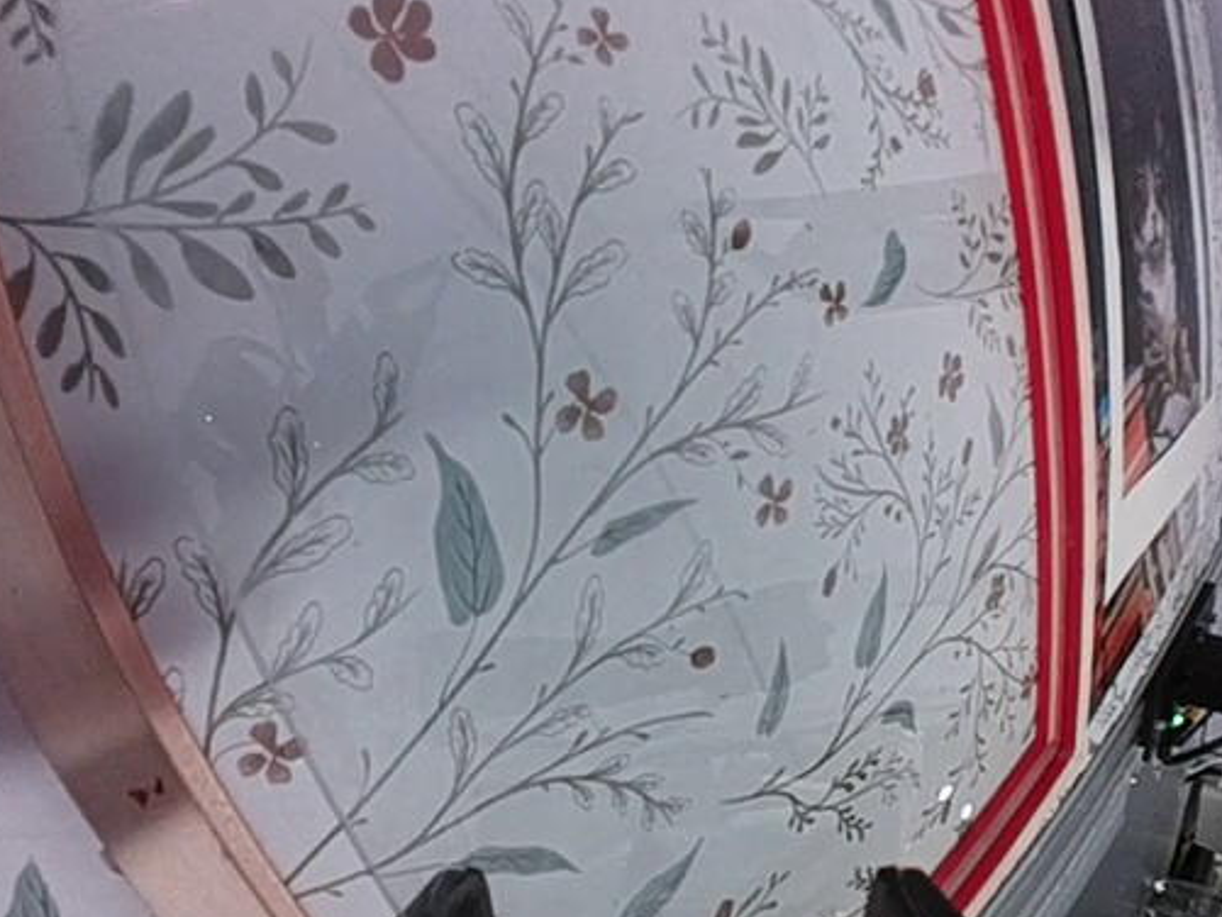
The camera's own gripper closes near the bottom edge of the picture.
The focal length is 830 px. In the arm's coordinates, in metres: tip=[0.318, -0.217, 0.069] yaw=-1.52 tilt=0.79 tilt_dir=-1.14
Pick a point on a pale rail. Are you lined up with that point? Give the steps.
Pale rail: at (28, 574)
Going straight down, the gripper lands at: (419, 720)
Gap right in the picture ≈ -0.062 m
Gap up in the picture ≈ 0.043 m
Picture right, in the arm's axes = (cos(yaw), sin(yaw)) = (cos(-1.52), sin(-1.52)) = (0.051, -0.999)
Picture up, in the arm's axes = (-sin(yaw), cos(yaw)) = (0.999, 0.051)
Move = gap right * picture right + gap up * picture up = -0.062 * (0.051, -0.999) + 0.043 * (0.999, 0.051) = (0.040, 0.064) m
Goal = tip + move = (0.318, -0.217) + (0.040, 0.064) = (0.358, -0.153) m
Distance to move = sqrt(0.040^2 + 0.064^2) = 0.075 m
Lined up (within 0.02 m)? 0.075 >= 0.02, so no
